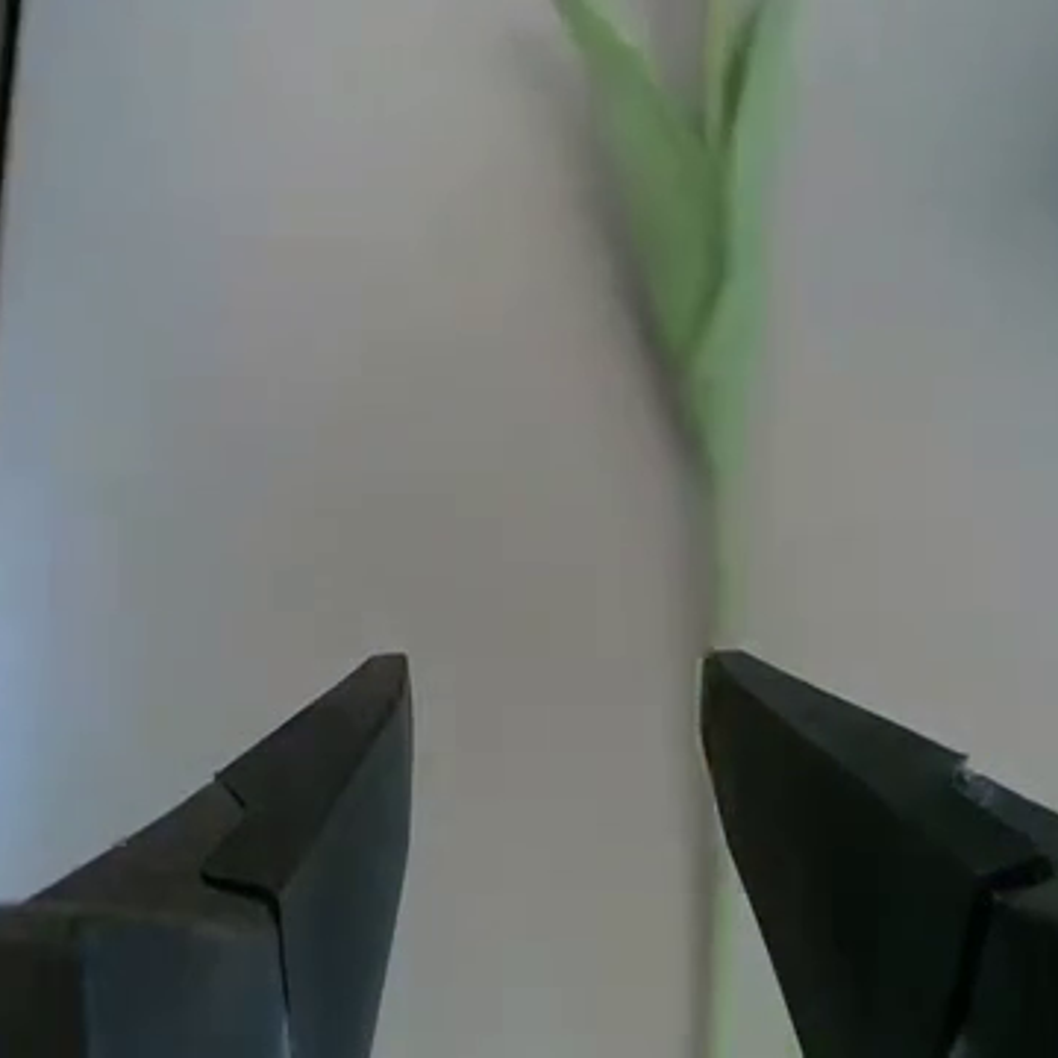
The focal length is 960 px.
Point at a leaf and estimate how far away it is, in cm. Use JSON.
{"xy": [662, 151], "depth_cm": 18.1}
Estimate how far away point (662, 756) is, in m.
0.215
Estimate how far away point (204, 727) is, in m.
0.203
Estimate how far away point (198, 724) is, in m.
0.203
